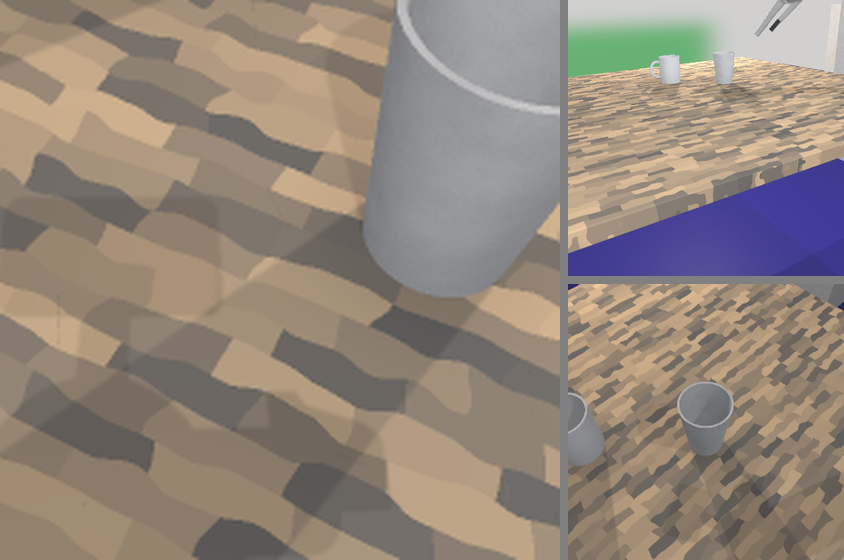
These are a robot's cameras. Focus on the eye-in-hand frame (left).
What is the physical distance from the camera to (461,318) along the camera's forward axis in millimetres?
388

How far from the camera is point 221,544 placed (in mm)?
328

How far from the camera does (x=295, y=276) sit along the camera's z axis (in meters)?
0.388

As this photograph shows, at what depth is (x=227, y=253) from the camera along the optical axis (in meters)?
0.389

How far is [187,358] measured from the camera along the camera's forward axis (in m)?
0.362

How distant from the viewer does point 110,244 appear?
0.383 m

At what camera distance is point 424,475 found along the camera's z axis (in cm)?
35.1
